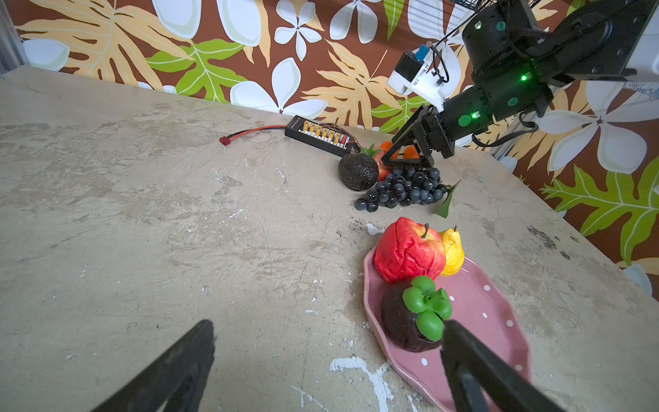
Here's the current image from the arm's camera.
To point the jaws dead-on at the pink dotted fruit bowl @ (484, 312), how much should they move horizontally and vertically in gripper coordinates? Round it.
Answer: right 0.19m / down 0.15m
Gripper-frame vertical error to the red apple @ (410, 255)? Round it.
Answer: down 0.06m
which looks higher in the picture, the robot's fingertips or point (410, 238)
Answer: point (410, 238)
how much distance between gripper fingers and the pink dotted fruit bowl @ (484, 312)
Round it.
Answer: about 0.28m
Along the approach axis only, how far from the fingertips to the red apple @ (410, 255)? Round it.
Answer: about 0.13m
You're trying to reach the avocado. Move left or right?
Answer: right
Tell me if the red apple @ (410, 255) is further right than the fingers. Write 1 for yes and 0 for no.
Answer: 1
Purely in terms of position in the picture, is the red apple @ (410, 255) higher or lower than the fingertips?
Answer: higher
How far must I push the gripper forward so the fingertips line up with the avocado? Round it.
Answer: about 0.29m
